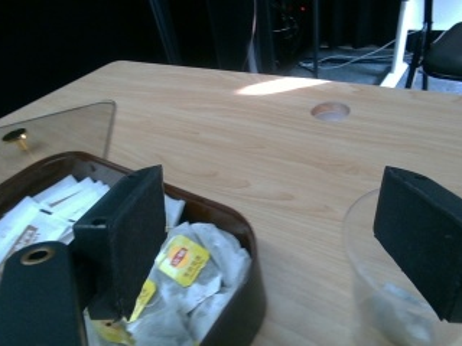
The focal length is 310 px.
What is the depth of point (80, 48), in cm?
125.4
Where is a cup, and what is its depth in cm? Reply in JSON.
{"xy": [396, 313], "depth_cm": 12.6}
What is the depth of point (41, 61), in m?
1.134
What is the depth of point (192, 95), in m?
0.510
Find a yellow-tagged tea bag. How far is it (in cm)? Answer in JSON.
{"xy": [182, 258], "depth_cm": 21.4}
